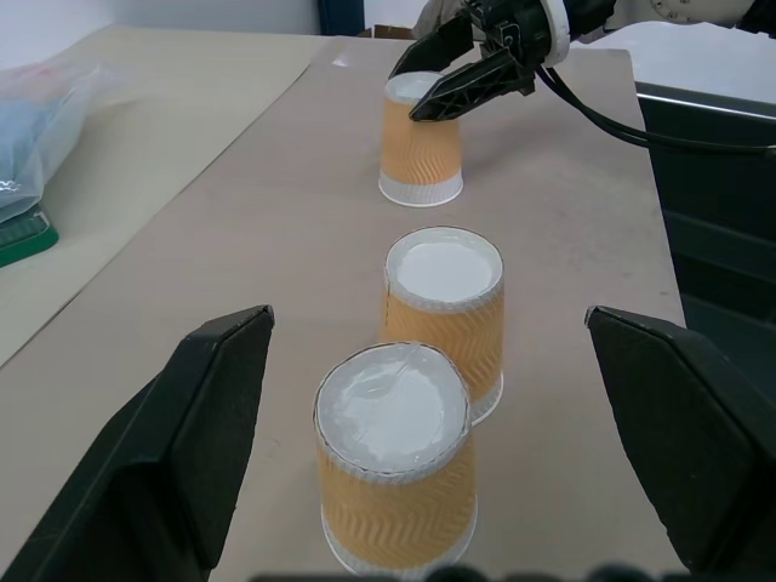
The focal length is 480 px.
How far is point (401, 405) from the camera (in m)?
0.158
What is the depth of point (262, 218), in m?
0.379
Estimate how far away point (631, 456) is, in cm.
8.7
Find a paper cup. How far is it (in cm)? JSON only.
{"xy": [392, 406], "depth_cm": 15.8}
